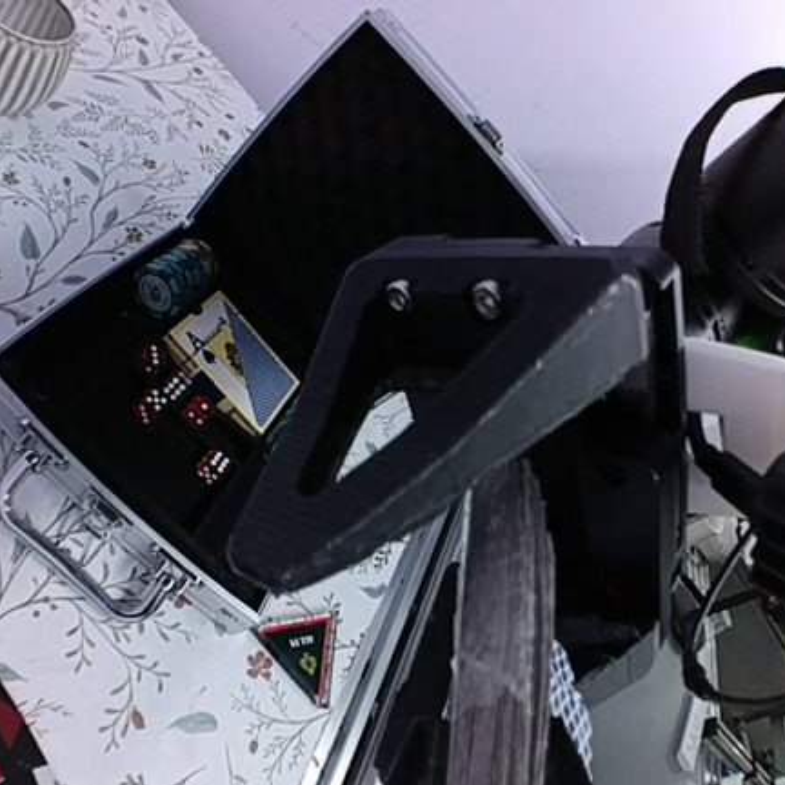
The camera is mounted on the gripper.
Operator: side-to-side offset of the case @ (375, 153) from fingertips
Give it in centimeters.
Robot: The lateral move that lines the hand up with the case @ (375, 153) is 6.9 centimeters left.
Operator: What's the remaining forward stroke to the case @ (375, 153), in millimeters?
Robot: To be level with the case @ (375, 153), the gripper must still advance 325 millimeters.
